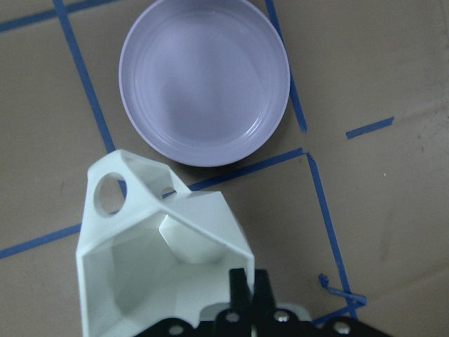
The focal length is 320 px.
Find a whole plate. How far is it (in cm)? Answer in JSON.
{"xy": [205, 70], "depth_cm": 39.3}
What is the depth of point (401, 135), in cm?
44.9
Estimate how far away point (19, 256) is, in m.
0.39
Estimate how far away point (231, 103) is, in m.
0.40
